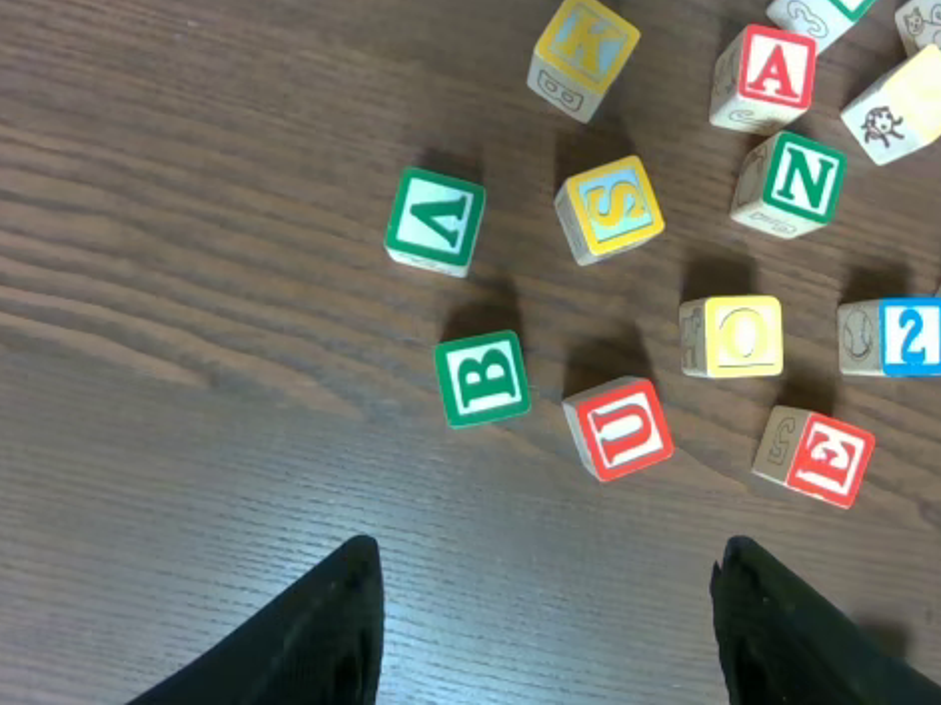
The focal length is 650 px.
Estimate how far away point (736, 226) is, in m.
0.273
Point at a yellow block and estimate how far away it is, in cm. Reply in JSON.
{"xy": [932, 96], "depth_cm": 25.2}
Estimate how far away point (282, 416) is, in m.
0.248
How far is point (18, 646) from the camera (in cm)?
23.5
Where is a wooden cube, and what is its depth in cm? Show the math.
Pixel: (586, 44)
Edge pixels: (545, 34), (614, 77)
Size in the image = √((614 − 545)² + (77 − 34)²) = 81 px
True size ≈ 2.9 cm
Distance = focal length × true size ÷ size in the image = 650 × 2.9 ÷ 81 = 23.3 cm
